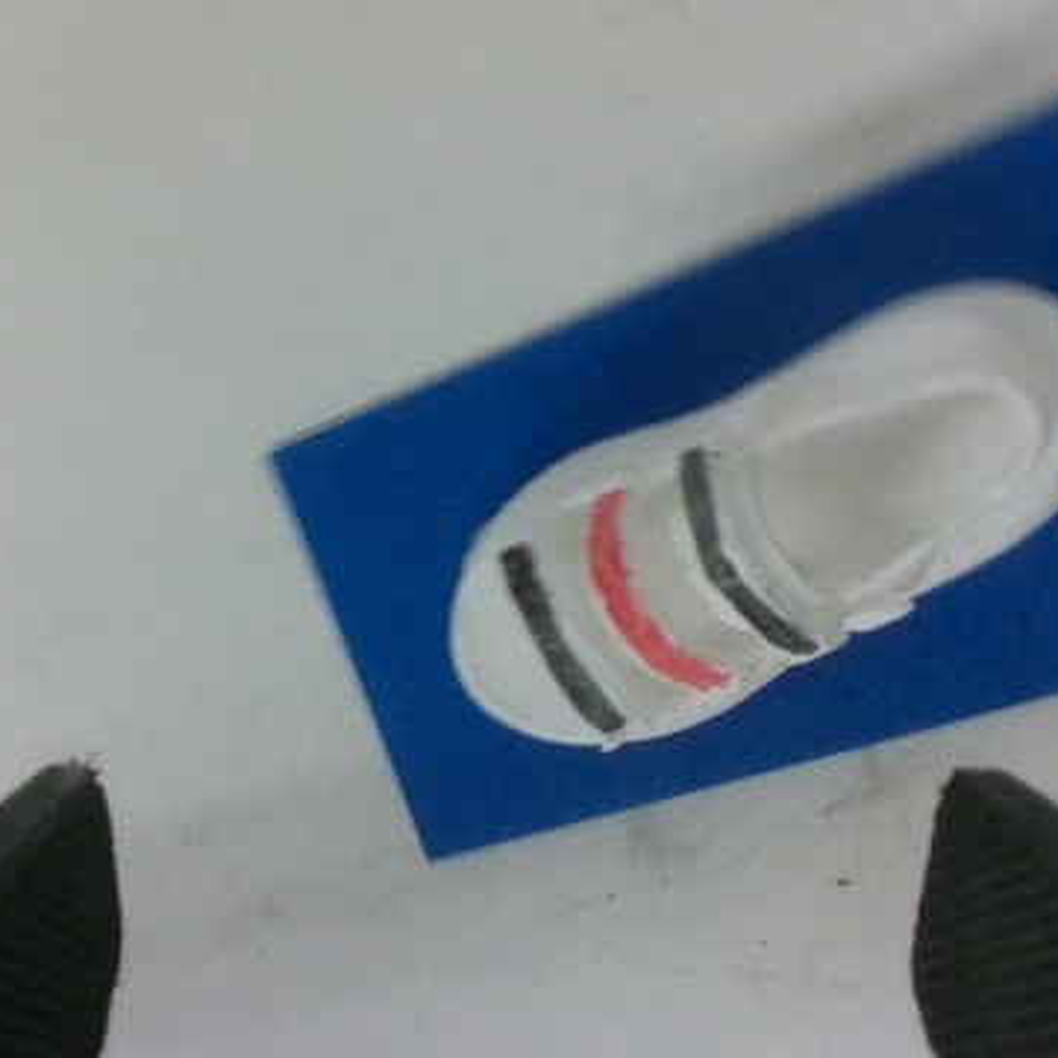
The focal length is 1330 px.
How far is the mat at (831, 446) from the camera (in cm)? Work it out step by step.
Physical span ≈ 10.5 cm
Edge pixels: (753, 249), (941, 724)
Apparent span = √((941 − 753)² + (724 − 249)²) = 511 px
Distance from the camera = focal length × physical span ÷ apparent span = 1330 × 10.5 ÷ 511 = 27.3 cm
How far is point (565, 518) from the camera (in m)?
0.262
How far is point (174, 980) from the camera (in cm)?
34.5
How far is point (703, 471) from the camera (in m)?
0.239
